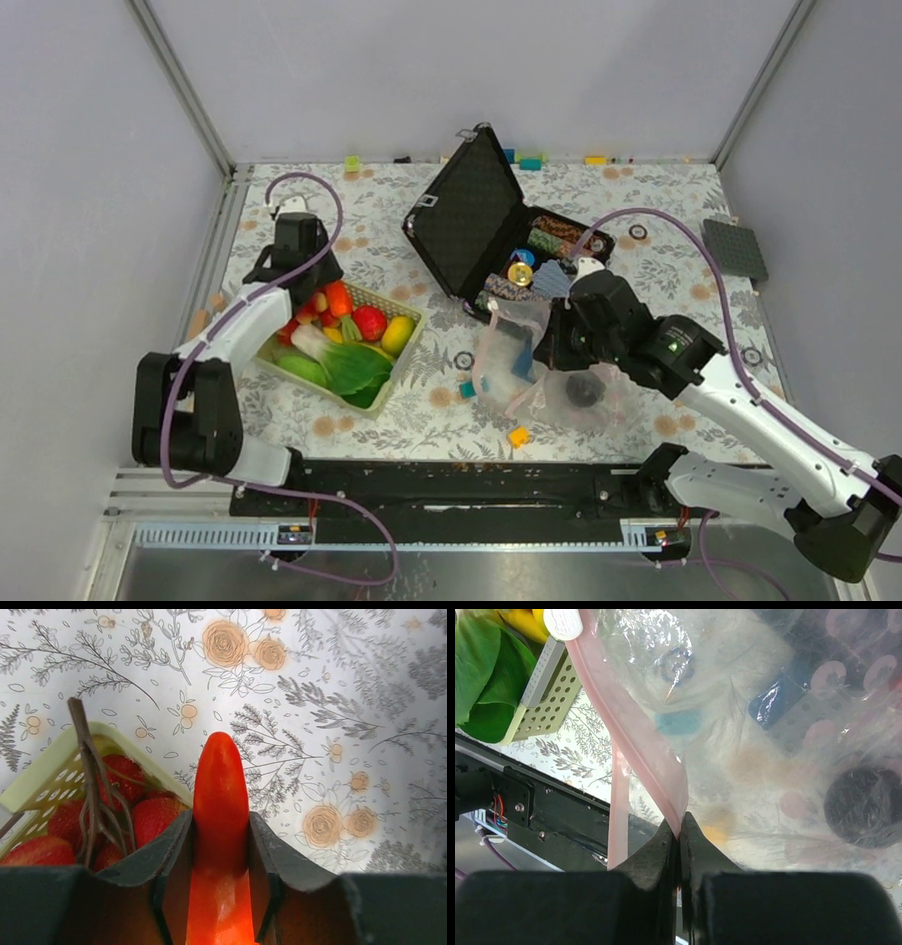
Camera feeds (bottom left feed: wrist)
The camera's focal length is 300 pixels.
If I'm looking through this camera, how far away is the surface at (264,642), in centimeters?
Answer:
26.1 centimeters.
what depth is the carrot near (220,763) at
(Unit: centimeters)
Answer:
12.0 centimeters.
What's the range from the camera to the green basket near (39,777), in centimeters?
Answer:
About 15.1 centimeters.
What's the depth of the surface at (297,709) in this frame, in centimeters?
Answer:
I'd estimate 26.8 centimeters.
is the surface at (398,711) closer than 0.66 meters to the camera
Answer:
yes
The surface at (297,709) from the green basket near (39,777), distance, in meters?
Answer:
Best guess: 0.207 meters.
